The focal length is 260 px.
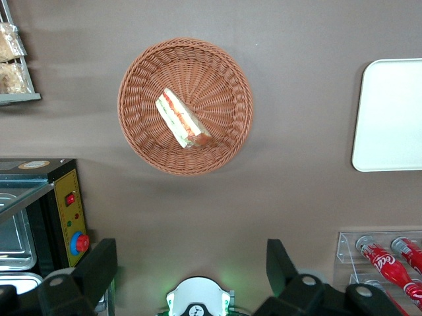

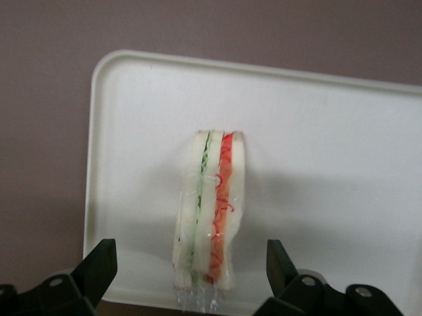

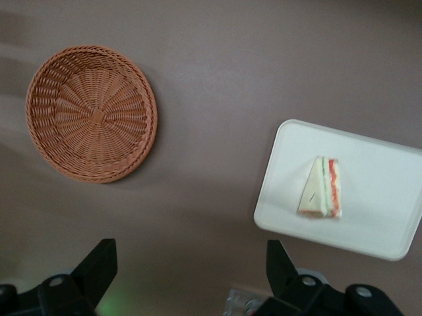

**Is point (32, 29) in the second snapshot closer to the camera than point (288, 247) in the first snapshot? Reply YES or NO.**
YES

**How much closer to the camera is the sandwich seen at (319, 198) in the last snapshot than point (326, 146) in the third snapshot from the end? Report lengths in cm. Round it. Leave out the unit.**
11

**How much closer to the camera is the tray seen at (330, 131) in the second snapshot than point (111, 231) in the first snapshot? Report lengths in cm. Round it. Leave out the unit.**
44

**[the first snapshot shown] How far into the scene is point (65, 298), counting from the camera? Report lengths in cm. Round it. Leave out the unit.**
9

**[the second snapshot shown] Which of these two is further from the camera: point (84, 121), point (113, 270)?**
point (84, 121)

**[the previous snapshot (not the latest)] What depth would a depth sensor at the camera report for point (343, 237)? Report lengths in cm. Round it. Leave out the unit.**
28

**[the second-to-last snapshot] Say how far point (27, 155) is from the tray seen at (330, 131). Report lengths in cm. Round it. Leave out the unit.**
32

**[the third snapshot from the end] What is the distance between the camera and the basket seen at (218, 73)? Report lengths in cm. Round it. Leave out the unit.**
57

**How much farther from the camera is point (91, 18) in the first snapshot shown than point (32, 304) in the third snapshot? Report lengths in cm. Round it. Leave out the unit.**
45

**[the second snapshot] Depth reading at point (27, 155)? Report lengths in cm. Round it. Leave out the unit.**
27

